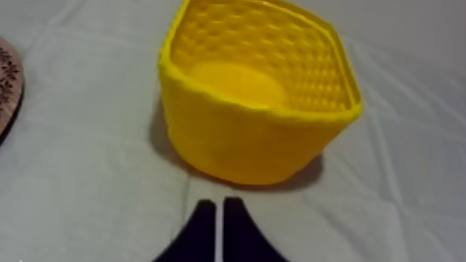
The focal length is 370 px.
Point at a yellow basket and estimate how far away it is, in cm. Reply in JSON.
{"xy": [278, 84], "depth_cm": 47.5}
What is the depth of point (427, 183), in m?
0.420
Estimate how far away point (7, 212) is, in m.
0.260
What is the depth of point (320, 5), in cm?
63.1
